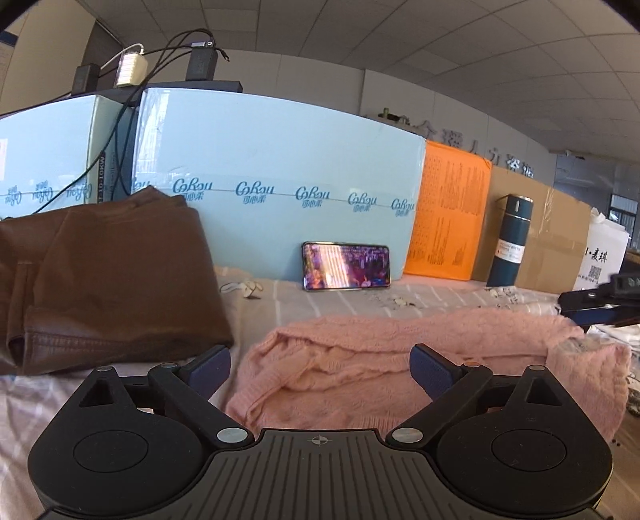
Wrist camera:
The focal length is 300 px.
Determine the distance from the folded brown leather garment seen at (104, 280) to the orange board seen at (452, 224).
~609 mm.
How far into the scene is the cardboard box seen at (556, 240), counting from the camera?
~613 mm.
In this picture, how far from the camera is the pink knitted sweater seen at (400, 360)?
~258 mm.
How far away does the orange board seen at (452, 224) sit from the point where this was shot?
~588 mm.
